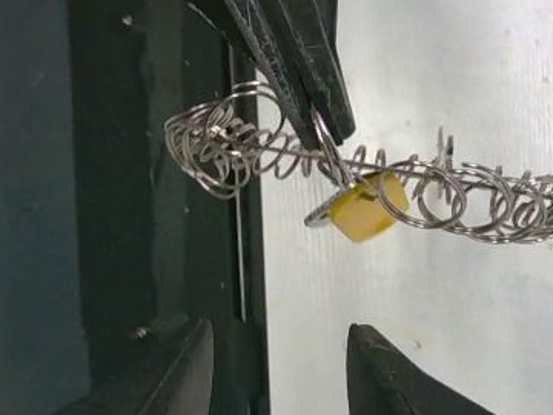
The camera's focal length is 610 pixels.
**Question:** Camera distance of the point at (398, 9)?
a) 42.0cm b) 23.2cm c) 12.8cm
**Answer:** a

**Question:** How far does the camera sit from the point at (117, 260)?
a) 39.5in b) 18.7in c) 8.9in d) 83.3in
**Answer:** b

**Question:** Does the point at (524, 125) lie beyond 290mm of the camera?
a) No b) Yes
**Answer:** b

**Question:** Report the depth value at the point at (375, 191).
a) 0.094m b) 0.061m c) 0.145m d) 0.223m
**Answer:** c

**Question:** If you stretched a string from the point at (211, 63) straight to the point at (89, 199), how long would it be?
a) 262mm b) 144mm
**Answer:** b

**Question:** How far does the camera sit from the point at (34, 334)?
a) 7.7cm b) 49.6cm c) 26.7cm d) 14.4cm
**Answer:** b

